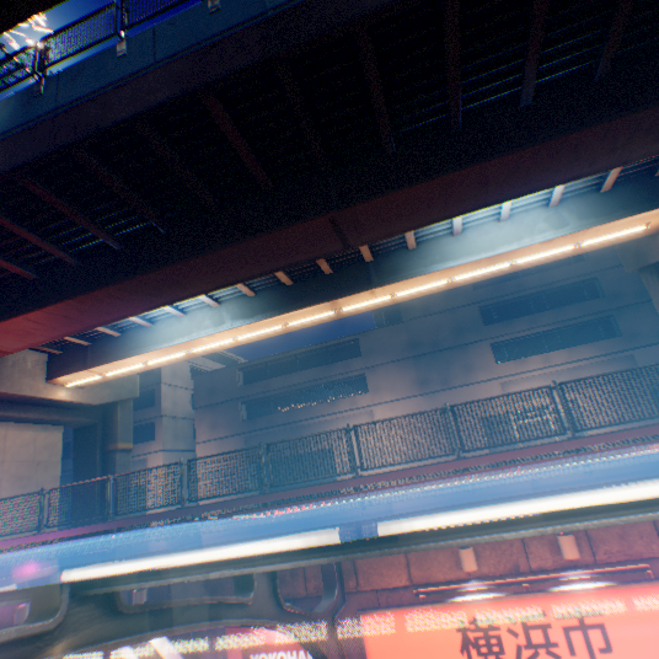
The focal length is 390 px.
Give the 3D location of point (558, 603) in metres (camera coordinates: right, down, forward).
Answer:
(4.32, 5.16, 7.20)

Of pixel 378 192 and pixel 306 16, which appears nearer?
pixel 306 16

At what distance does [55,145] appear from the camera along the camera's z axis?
30.9 feet

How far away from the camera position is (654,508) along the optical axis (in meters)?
2.13

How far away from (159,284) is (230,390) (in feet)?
75.4

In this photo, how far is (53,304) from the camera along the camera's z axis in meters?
13.0

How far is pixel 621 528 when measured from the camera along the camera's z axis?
24.4 feet

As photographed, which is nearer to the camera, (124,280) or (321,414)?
(124,280)

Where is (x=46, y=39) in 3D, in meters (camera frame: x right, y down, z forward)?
(-7.38, -7.54, 10.61)

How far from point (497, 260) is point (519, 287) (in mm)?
16617

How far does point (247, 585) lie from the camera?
5.08m

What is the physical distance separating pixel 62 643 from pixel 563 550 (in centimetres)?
804

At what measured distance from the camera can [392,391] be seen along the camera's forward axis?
99.0 ft

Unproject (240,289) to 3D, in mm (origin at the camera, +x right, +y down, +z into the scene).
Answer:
(-3825, -1695, 17086)

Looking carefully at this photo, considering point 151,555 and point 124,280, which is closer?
point 151,555

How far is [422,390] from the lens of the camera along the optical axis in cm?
2952

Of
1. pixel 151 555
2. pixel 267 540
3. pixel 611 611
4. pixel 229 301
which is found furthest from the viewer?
pixel 229 301

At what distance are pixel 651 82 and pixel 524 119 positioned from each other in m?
2.78

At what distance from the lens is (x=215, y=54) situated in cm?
864

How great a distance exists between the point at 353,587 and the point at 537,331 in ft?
82.4

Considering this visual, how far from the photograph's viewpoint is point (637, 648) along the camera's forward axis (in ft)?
21.9

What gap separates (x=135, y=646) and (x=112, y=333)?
12.9 meters

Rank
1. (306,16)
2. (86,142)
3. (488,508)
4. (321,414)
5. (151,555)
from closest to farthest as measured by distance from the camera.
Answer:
(488,508), (151,555), (306,16), (86,142), (321,414)
